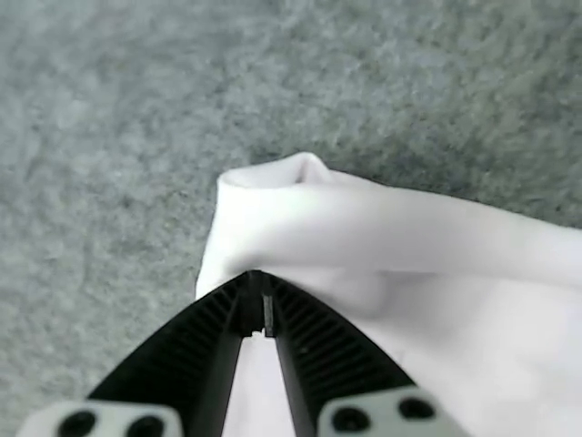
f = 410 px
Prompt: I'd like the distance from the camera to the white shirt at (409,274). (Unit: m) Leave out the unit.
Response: 0.121

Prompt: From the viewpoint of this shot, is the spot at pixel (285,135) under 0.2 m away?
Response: yes

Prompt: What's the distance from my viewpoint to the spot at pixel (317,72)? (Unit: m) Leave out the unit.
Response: 0.105

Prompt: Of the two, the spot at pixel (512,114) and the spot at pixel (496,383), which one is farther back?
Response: spot at pixel (496,383)

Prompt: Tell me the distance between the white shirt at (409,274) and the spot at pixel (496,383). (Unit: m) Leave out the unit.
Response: 0.050

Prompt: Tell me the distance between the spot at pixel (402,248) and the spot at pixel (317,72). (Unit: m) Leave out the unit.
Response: 0.054

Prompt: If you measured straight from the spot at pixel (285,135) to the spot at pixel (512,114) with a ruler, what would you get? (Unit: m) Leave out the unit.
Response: 0.059

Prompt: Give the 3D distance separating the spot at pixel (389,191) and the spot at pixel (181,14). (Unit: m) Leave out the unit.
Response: 0.069

